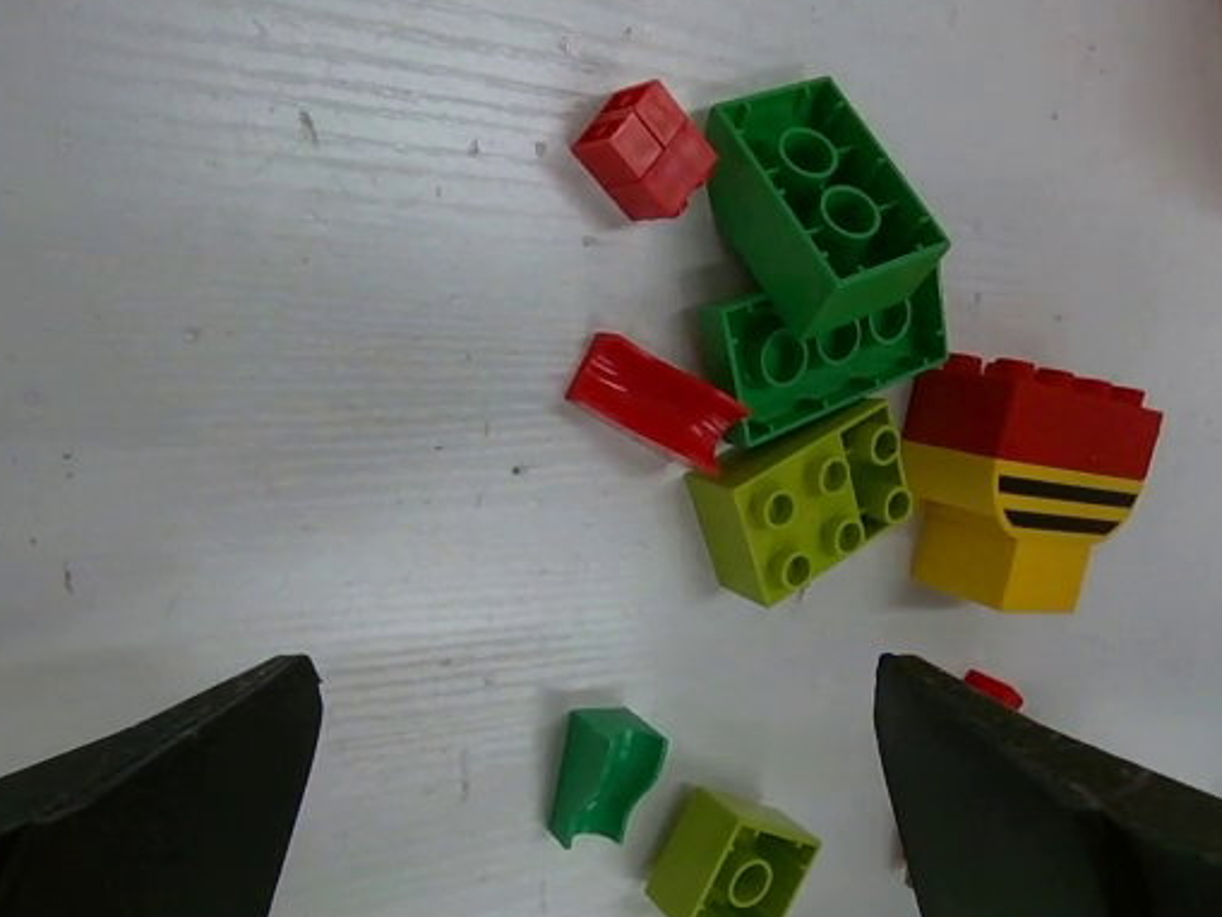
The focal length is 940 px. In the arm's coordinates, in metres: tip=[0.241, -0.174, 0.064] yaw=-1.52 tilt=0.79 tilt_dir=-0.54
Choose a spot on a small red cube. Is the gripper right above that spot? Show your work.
Small red cube: pixel (649, 154)
Where the gripper would land: (464, 592)
Error right in the image ~ 0.034 m
Error up in the image ~ 0.085 m
Image right, in the arm's axes = (cos(yaw), sin(yaw)) = (cos(-1.52), sin(-1.52)) = (0.051, -0.999)
Image up, in the arm's axes = (-sin(yaw), cos(yaw)) = (0.999, 0.051)
Move = error right * image right + error up * image up = 0.034 * (0.051, -0.999) + 0.085 * (0.999, 0.051) = (0.087, -0.030) m
New position = tip + move = (0.241, -0.174) + (0.087, -0.030) = (0.328, -0.204) m
Distance to move = sqrt(0.087**2 + (-0.030)**2) = 0.092 m
Lined up (within 0.02 m)? 0.092 >= 0.02, so no
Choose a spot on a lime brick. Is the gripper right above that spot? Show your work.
Lime brick: pixel (733, 862)
Where the gripper would land: (464, 592)
Error right in the image ~ 0.060 m
Error up in the image ~ -0.075 m
Image right, in the arm's axes = (cos(yaw), sin(yaw)) = (cos(-1.52), sin(-1.52)) = (0.051, -0.999)
Image up, in the arm's axes = (-sin(yaw), cos(yaw)) = (0.999, 0.051)
Move = error right * image right + error up * image up = 0.060 * (0.051, -0.999) + (-0.075) * (0.999, 0.051) = (-0.072, -0.064) m
New position = tip + move = (0.241, -0.174) + (-0.072, -0.064) = (0.169, -0.238) m
Distance to move = sqrt((-0.072)**2 + (-0.064)**2) = 0.096 m
Lined up (within 0.02 m)? 0.096 >= 0.02, so no
